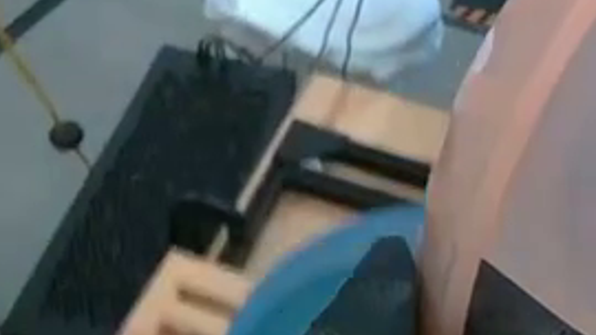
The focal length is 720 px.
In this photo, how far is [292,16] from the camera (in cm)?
122.0

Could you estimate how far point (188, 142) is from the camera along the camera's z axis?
1068mm

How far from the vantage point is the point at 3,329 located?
2.799ft

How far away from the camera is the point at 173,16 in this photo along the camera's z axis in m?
2.258

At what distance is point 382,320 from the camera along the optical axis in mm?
77

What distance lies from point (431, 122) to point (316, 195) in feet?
0.554

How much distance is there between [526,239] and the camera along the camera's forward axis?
0.130 metres

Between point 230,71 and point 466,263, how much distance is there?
1122 millimetres

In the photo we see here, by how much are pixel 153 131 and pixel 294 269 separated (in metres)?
0.827

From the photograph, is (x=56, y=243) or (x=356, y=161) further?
(x=56, y=243)

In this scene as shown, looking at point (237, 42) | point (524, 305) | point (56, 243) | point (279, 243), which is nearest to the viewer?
point (524, 305)

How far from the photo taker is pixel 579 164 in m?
0.130

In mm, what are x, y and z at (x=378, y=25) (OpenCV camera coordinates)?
(141, -246, 1224)

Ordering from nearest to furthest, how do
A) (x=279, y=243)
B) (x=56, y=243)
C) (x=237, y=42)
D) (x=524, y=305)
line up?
(x=524, y=305), (x=279, y=243), (x=56, y=243), (x=237, y=42)

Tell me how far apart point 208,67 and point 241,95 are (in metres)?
0.089

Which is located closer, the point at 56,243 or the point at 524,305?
the point at 524,305

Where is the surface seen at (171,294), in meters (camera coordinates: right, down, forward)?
(-0.067, 0.068, 0.394)

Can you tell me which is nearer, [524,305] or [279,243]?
[524,305]

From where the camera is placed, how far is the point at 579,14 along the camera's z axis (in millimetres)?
78

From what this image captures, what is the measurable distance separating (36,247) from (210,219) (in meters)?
1.120

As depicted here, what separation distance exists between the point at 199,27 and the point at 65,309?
1478 mm

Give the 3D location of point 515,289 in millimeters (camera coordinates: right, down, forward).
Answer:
(26, 15, 84)

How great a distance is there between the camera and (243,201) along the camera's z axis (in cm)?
64.6
